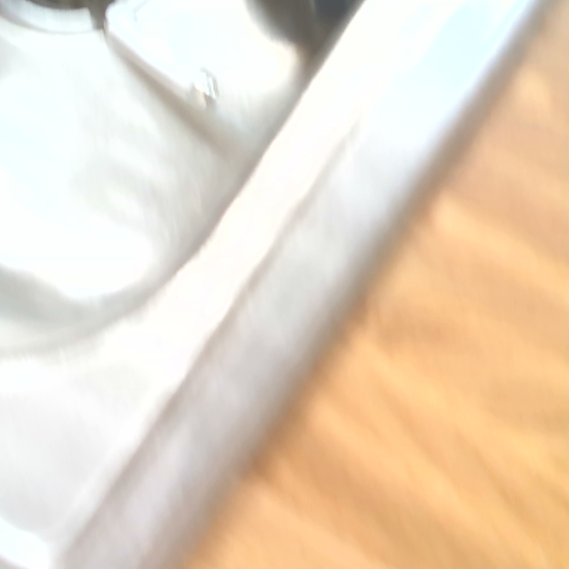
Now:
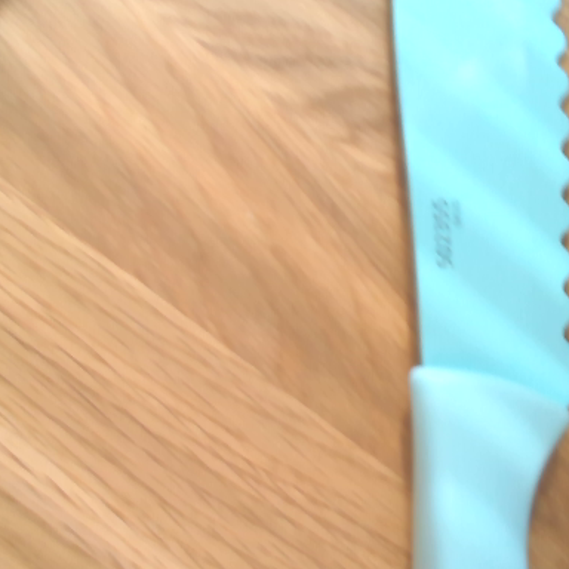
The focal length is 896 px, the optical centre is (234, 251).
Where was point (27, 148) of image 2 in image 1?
[352, 512]
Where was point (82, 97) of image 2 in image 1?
[390, 465]
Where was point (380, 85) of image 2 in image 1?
out of view
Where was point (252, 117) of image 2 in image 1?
[533, 472]
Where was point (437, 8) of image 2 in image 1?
out of view
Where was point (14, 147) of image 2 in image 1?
[341, 512]
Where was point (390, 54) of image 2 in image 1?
out of view
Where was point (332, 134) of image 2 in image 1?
out of view
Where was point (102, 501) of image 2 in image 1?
out of view
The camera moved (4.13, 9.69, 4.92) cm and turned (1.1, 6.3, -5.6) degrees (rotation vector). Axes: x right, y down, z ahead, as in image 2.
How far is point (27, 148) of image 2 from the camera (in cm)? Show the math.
Same point in image 1: (352, 512)
Lens distortion: small
With the camera's turn undone = (352, 512) rotated by (-1.1, -6.3, 5.6) degrees = (227, 534)
Parallax in y = 534 - 148 = 386 px
Pixels from centre = 534 - 251 = 283 px
Depth = (focal length * move down - pixels from centre * move ahead) / parallax = (896 * 9.69 - 283 * 4.92) / 386 = (8682.24 - 1392.36) / 386 = 7289.88 / 386 = 18.9 cm
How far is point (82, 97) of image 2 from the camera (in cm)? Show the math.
Same point in image 1: (390, 465)
Lens distortion: small
With the camera's turn undone = (390, 465) rotated by (-1.1, -6.3, 5.6) degrees = (268, 490)
Parallax in y = 490 - 97 = 393 px
Pixels from centre = 490 - 251 = 239 px
Depth = (focal length * move down - pixels from centre * move ahead) / parallax = (896 * 9.69 - 239 * 4.92) / 393 = (8682.24 - 1175.88) / 393 = 7506.36 / 393 = 19.1 cm
